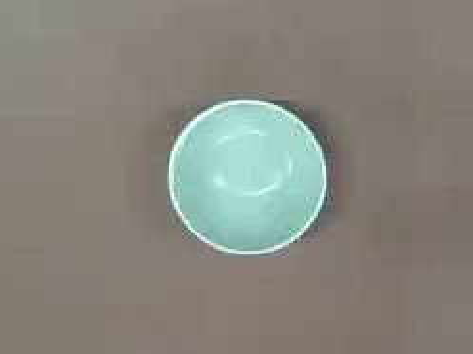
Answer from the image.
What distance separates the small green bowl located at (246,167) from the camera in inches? 23.5 inches.
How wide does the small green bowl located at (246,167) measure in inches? 4.8 inches.
